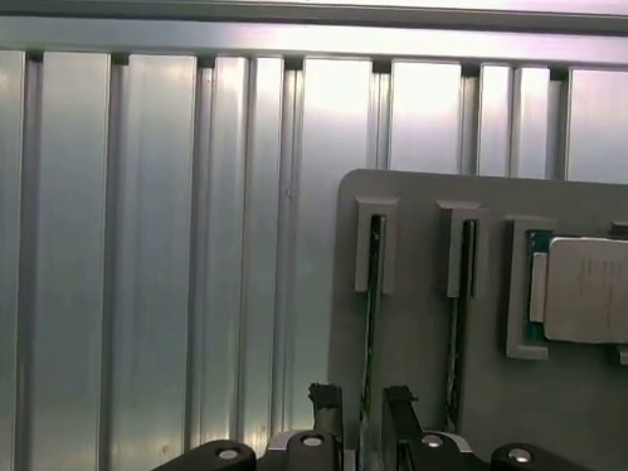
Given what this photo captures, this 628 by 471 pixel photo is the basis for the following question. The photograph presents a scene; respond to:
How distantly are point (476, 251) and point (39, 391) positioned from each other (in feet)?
0.67

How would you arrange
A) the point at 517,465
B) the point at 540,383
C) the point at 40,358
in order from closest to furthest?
the point at 517,465 < the point at 540,383 < the point at 40,358

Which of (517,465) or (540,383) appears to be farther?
(540,383)

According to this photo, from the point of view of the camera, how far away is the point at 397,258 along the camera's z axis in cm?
21.3

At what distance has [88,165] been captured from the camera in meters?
0.23

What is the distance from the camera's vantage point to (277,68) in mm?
221

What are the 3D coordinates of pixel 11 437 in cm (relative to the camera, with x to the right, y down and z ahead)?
(-13.9, 9.3, 23.7)

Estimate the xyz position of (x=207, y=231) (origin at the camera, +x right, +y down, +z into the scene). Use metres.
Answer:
(-0.048, -0.002, 0.227)

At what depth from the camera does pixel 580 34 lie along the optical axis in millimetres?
212

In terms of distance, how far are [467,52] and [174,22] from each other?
0.436ft

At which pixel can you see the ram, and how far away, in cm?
(374,286), 19.1 cm

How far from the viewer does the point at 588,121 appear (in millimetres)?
212

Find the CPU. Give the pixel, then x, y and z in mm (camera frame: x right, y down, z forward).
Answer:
(592, 291), at (113, 23, 195)

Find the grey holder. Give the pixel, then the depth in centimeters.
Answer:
(428, 190), 21.3 centimeters

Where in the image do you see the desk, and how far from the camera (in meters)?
(161, 260), 0.228 meters

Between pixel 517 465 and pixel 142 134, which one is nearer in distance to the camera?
pixel 517 465

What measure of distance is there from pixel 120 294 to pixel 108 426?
0.06 m

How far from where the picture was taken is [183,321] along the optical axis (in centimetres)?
22.9

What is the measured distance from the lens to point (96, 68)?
22.6cm

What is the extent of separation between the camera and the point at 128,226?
229 millimetres

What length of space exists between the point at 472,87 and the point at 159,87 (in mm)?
142
